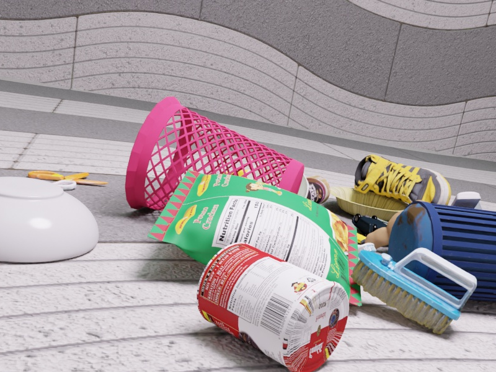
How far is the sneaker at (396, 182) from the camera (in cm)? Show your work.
Edge pixels: (355, 170), (451, 194)
Real size across the line of sight ≈ 20.4 cm
Apparent size = √((451 − 355)² + (194 − 170)²) = 99 px
Focal length ≈ 570 px
Distance = focal length × real size / apparent size = 570 × 20.4 / 99 = 117.5 cm
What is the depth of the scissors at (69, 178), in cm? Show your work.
Edge pixels: (27, 175), (107, 182)
Real size across the line of sight ≈ 13.6 cm
Apparent size = √((107 − 27)² + (182 − 175)²) = 80 px
Distance = focal length × real size / apparent size = 570 × 13.6 / 80 = 96.9 cm
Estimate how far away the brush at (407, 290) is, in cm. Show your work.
Edge pixels: (360, 250), (461, 309)
Real size across the line of sight ≈ 13.7 cm
Apparent size = √((461 − 360)² + (309 − 250)²) = 117 px
Distance = focal length × real size / apparent size = 570 × 13.7 / 117 = 66.7 cm
